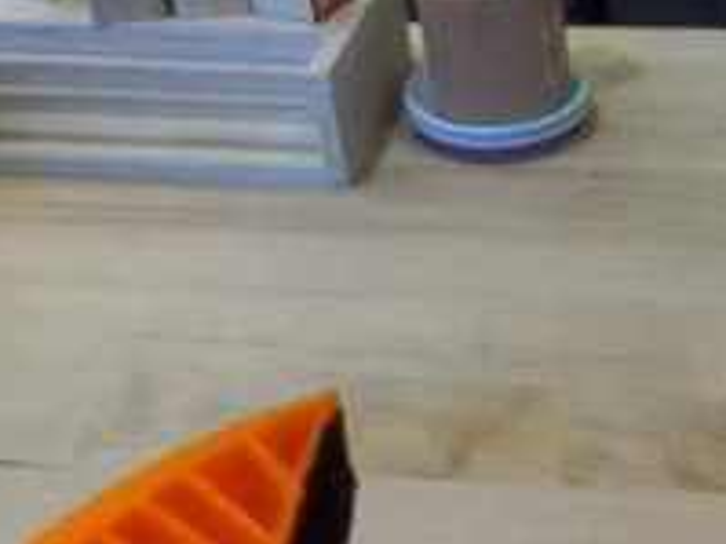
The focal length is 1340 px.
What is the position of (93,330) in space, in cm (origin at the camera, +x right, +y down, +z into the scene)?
(-9.1, 2.1, 49.5)

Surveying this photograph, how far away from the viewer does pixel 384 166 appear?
1.845ft

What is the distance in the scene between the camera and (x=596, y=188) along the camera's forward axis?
0.529m

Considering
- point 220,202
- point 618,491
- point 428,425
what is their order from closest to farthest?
point 618,491, point 428,425, point 220,202

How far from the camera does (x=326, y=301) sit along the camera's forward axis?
49.1 cm

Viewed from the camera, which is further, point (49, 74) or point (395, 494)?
point (49, 74)

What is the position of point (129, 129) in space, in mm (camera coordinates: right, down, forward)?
(-92, -57, 580)

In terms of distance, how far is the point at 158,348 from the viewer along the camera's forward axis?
0.482 metres

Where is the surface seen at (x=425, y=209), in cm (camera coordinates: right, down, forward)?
(2.5, -2.4, 53.2)

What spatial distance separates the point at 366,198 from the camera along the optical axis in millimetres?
543

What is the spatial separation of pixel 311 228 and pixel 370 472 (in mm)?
142

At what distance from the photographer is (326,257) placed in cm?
51.3

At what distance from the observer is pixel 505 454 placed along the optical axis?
412 millimetres

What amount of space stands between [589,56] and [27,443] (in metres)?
0.311

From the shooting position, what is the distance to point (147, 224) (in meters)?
0.548

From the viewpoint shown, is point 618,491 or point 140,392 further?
point 140,392

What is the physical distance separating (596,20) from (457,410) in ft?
7.538

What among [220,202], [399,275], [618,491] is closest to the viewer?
[618,491]

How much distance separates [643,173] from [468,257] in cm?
8.7

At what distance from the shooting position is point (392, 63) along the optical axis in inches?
23.10

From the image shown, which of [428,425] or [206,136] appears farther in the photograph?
[206,136]

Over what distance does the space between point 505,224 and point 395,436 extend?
12.2cm

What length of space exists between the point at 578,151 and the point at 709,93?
0.240 ft
